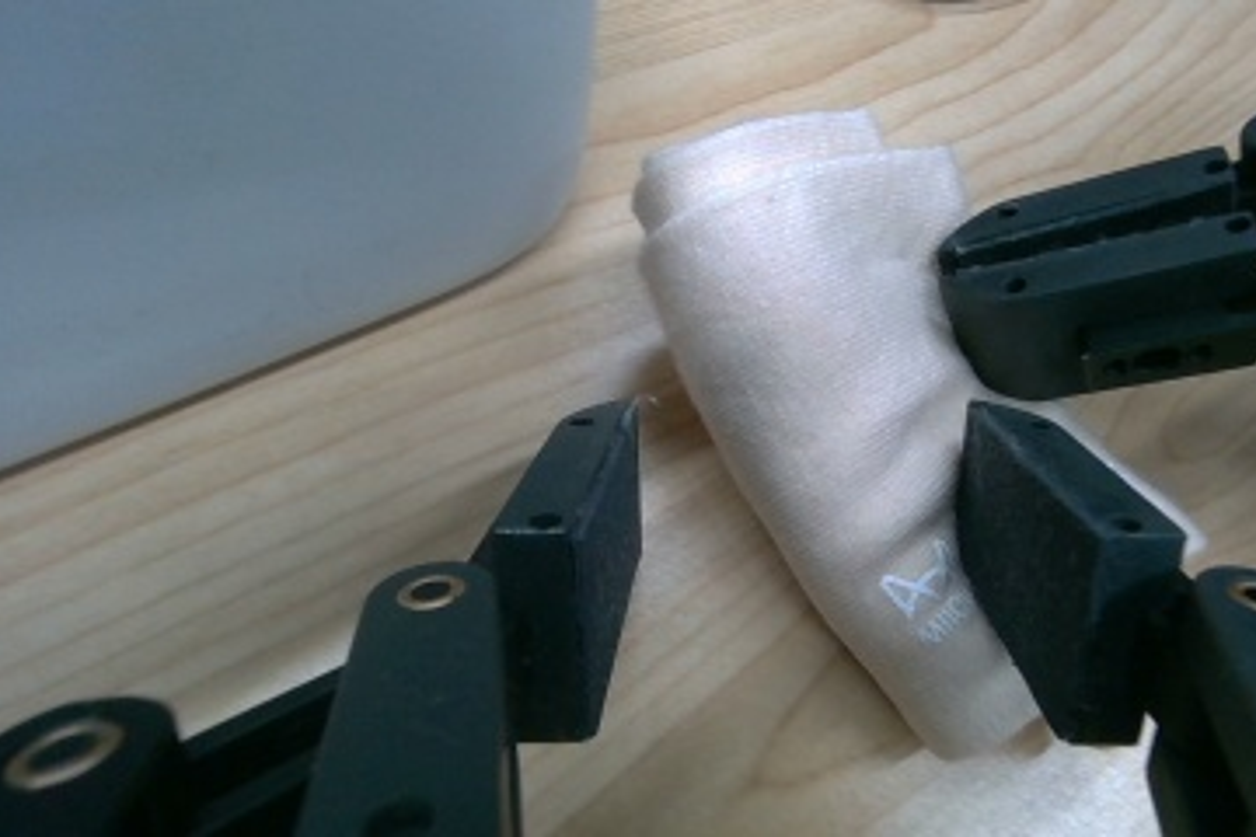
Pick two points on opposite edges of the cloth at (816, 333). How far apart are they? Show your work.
Real size ≈ 7.3 cm
Opposite edges: (786, 115), (863, 664)
Size in pixels = sqrt((863 - 786)^2 + (664 - 115)^2) = 554 px
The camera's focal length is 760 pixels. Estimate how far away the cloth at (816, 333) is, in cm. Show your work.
Depth = focal length * real size / size in pixels = 760 * 7.3 / 554 = 10.0 cm
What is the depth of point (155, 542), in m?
0.102
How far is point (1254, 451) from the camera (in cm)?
14.6
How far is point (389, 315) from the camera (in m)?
0.125
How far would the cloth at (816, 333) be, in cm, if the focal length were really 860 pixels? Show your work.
Depth = focal length * real size / size in pixels = 860 * 7.3 / 554 = 11.3 cm
